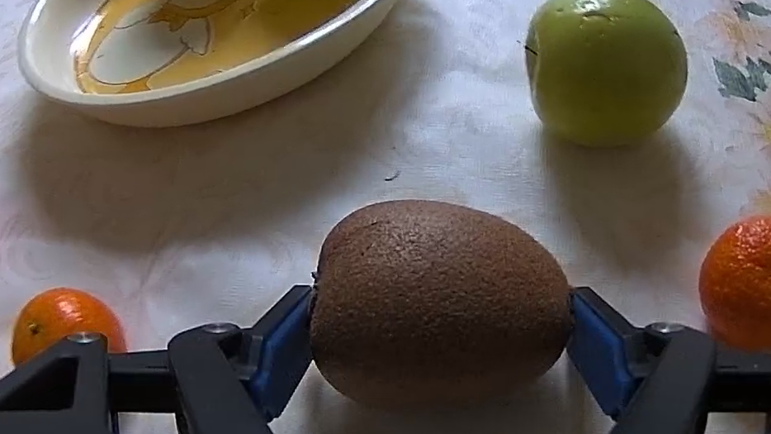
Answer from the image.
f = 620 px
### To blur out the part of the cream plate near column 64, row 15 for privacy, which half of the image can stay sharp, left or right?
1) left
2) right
2

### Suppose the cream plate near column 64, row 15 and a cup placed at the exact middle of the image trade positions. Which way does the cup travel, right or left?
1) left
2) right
1

